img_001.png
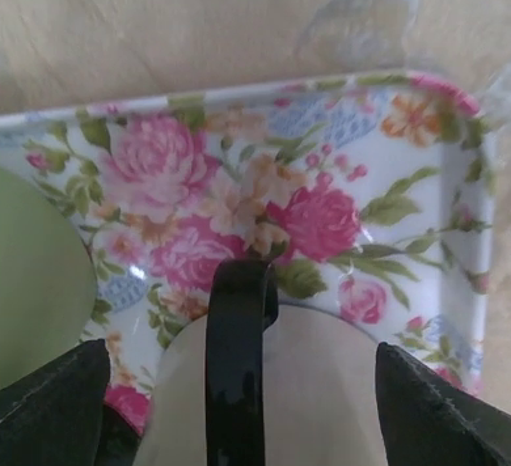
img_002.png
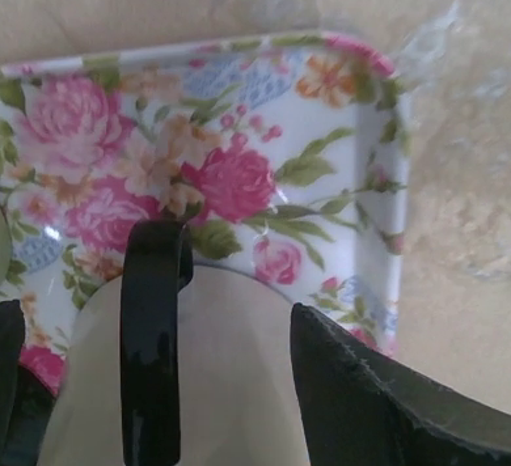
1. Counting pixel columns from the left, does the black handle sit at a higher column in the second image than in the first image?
No.
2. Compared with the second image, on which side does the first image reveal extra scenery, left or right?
Left.
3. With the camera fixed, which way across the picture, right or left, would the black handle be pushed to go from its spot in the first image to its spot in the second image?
Left.
